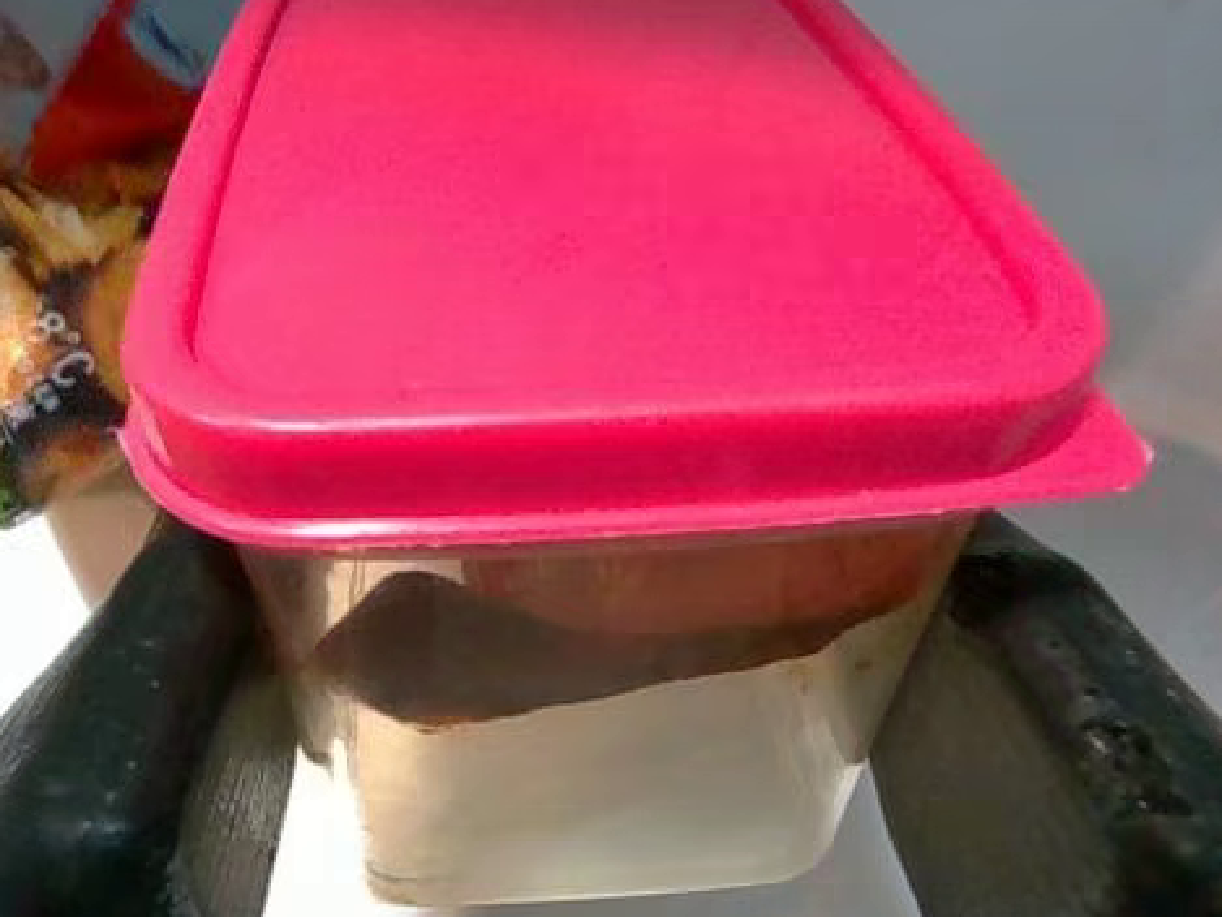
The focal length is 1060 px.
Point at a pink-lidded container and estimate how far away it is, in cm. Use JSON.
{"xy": [595, 345], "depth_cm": 6.6}
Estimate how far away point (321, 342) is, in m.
0.068
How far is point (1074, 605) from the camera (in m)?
0.071
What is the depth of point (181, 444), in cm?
6.3
